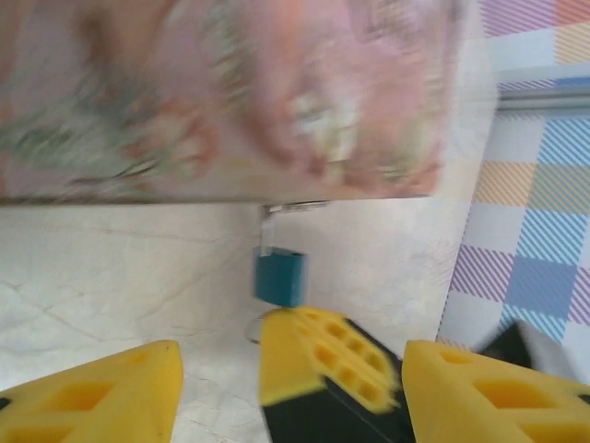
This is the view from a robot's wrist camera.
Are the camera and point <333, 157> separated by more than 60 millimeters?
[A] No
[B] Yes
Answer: B
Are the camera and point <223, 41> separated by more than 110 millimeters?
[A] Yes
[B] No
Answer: B
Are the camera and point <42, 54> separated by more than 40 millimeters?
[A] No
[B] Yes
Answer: B
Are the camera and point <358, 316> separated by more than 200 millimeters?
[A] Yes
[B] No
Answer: A
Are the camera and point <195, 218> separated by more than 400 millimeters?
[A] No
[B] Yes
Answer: A
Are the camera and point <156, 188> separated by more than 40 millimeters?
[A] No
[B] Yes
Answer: B
